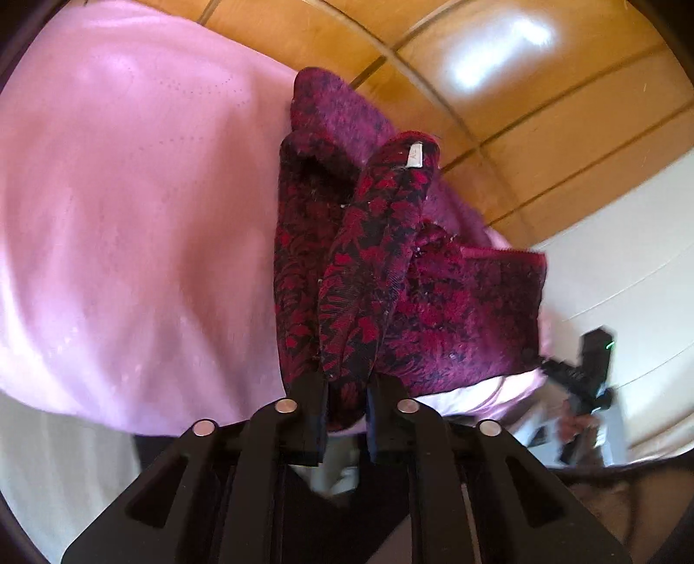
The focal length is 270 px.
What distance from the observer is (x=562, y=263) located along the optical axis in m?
0.970

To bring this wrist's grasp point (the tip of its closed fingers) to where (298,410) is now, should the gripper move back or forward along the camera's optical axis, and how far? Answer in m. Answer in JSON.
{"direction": "back", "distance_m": 0.056}

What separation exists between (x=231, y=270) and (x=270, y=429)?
109 millimetres

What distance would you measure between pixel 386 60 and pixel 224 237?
1.829ft

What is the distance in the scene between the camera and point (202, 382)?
0.375ft

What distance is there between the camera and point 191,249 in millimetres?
136

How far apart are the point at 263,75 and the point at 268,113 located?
11.9 cm

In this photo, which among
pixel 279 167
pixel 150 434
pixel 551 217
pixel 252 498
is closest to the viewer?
pixel 252 498

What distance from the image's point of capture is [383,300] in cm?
10.7

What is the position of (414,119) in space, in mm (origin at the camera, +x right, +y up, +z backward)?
(173, 428, -564)

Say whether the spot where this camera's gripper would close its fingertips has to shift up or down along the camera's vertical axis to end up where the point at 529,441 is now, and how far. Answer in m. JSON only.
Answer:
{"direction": "down", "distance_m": 0.186}

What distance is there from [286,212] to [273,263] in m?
0.037

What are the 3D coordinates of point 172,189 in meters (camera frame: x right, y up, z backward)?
(-0.111, 0.064, -0.138)

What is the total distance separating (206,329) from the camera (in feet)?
0.416

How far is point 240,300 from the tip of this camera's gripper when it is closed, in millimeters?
70

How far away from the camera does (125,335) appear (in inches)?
3.73

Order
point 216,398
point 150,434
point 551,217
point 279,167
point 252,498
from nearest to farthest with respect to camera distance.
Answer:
point 252,498 < point 150,434 < point 216,398 < point 279,167 < point 551,217

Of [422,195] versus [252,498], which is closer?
[252,498]

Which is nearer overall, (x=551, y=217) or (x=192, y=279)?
(x=192, y=279)

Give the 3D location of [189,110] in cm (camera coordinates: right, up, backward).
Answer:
(-13.6, 15.5, -16.5)

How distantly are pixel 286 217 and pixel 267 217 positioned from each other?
0.018 metres

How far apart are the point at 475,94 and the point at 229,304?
71.2 centimetres

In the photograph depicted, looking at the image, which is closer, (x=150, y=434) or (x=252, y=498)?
(x=252, y=498)

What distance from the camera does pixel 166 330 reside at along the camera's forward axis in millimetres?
111

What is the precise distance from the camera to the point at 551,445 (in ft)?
0.814

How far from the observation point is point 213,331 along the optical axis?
12.9cm

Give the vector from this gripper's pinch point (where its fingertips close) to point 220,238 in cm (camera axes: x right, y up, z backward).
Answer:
(-7.8, 6.6, -2.2)
